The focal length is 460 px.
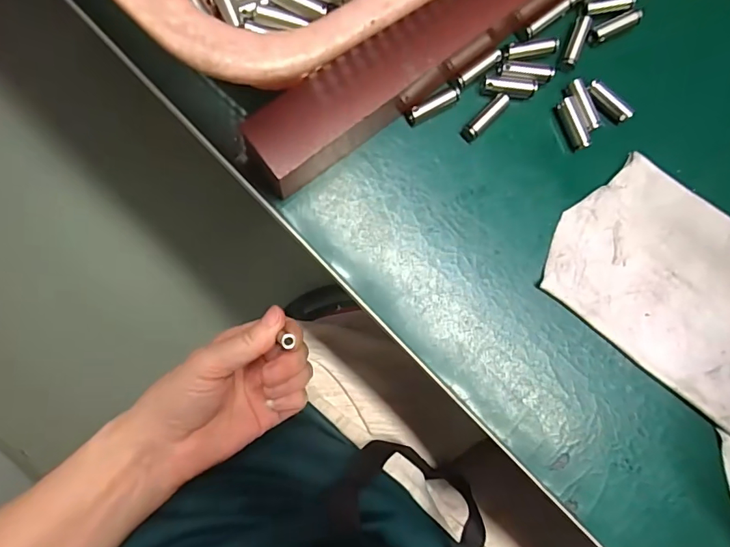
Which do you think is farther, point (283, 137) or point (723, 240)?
point (723, 240)

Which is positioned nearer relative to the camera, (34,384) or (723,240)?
(723,240)

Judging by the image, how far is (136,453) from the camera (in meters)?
0.236

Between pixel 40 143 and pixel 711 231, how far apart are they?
1.063 meters

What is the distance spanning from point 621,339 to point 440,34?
158 mm

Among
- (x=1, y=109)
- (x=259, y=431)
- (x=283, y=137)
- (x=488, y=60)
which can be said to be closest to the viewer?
(x=283, y=137)

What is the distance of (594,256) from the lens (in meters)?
0.222

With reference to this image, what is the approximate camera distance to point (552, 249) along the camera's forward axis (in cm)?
22.1

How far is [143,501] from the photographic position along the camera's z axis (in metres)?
0.238

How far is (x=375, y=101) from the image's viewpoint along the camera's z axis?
0.580ft

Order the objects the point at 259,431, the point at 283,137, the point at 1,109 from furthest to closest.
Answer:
the point at 1,109 > the point at 259,431 > the point at 283,137

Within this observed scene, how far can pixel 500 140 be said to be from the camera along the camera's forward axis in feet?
0.732

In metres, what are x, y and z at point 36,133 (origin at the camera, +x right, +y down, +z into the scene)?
(-0.647, -0.277, 0.870)

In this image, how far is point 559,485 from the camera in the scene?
21.6 centimetres

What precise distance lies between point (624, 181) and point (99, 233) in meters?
1.006

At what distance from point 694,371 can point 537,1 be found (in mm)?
188

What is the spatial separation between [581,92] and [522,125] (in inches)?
1.13

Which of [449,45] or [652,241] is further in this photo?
[652,241]

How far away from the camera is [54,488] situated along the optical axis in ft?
0.724

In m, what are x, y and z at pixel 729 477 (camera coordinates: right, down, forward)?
(0.171, 0.096, 0.224)

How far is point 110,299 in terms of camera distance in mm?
969

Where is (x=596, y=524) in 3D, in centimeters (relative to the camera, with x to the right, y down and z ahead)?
(10.7, 11.7, 21.7)

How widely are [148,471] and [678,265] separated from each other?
28.7 centimetres
